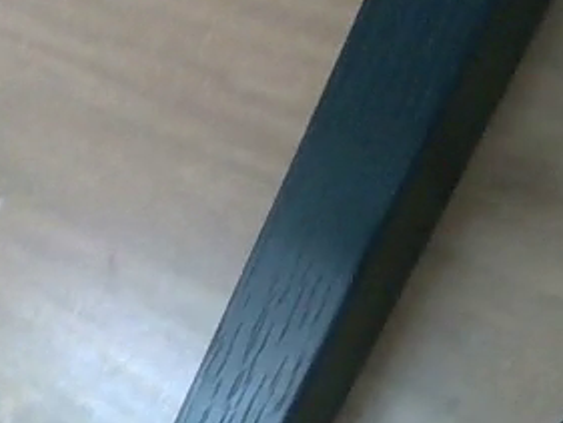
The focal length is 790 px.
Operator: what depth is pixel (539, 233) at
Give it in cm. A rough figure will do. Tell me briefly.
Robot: I'd say 14 cm.
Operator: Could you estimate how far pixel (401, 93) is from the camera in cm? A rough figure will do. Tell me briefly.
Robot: Looks like 13 cm.
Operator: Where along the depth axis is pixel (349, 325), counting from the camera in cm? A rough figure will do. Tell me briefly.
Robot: Roughly 14 cm.
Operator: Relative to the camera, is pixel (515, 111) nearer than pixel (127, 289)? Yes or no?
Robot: Yes.
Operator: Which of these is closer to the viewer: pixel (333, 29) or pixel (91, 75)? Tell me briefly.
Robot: It looks like pixel (333, 29) is nearer.
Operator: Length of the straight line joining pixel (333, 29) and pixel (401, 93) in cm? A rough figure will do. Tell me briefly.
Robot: That's roughly 3 cm.
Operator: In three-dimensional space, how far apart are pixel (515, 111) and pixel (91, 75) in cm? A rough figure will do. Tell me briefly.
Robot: It's about 10 cm.
